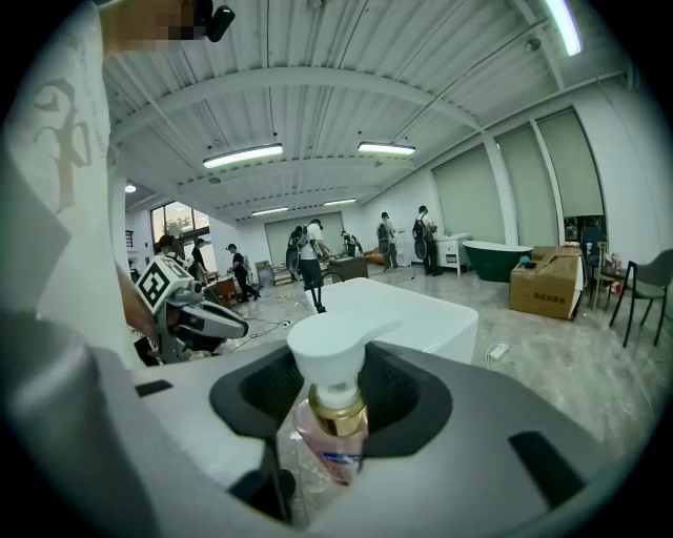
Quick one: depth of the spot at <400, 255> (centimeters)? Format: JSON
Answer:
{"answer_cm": 483}
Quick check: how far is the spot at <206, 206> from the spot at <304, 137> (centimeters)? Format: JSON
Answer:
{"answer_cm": 337}
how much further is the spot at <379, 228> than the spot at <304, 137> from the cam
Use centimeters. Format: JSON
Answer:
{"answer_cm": 210}
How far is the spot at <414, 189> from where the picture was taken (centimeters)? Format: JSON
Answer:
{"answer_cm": 409}
